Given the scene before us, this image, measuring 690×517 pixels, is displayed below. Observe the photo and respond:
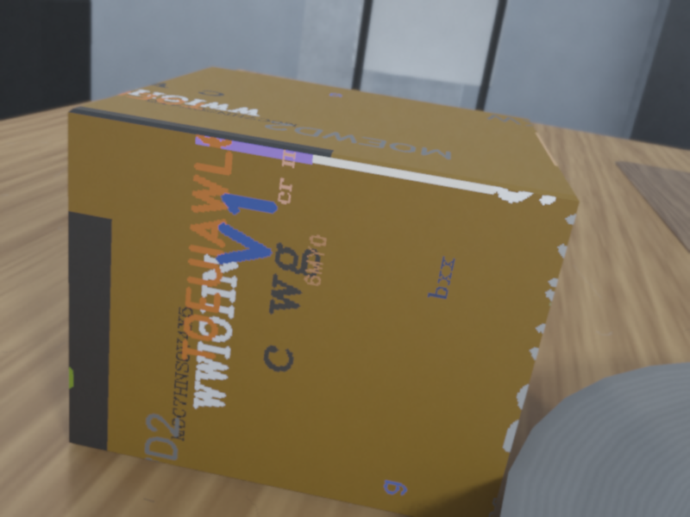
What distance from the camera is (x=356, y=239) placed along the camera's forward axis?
147 mm

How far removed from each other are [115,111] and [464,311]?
86 millimetres

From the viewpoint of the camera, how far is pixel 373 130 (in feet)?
0.557

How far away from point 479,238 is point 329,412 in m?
0.054

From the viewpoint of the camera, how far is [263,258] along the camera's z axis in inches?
5.96

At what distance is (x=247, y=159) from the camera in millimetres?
144

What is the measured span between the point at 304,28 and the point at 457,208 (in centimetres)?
242.1

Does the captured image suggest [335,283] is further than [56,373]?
No

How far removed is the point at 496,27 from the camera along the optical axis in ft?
6.602

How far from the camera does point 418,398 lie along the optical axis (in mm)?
158

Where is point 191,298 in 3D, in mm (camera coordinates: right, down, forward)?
(-34, 9, 157)

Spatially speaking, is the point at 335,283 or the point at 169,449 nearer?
the point at 335,283

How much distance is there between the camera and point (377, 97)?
0.719 ft

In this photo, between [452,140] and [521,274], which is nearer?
[521,274]

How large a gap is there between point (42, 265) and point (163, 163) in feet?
0.485

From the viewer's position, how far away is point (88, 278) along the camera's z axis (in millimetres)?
159

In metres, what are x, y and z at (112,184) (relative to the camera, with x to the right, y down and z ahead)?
(-0.050, -0.016, 0.150)
